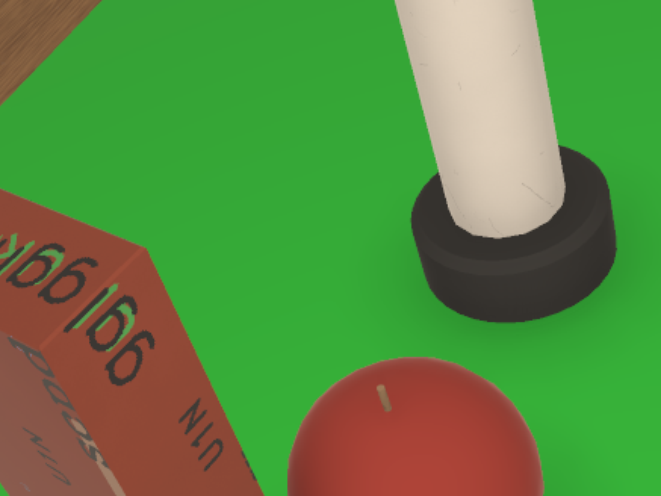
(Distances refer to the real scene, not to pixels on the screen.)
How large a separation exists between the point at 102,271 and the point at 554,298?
0.24 m

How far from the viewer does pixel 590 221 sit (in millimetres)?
507

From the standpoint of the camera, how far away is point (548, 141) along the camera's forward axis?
0.49 m

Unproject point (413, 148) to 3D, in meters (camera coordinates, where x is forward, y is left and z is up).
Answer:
(0.621, -0.039, 0.047)

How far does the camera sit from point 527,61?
1.525 feet

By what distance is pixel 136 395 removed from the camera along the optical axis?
1.087 ft

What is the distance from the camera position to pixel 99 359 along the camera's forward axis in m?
0.32

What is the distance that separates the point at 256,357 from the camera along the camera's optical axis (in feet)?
1.79

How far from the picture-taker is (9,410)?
1.169 ft

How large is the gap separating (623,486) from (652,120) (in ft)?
0.66

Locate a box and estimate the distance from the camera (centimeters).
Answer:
[85,407], 31.8 centimeters

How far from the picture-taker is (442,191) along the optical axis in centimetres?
54.0

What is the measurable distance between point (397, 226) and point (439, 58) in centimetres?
13.9

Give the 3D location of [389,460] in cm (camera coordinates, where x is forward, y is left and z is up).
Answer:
(39.4, -1.8, -6.4)
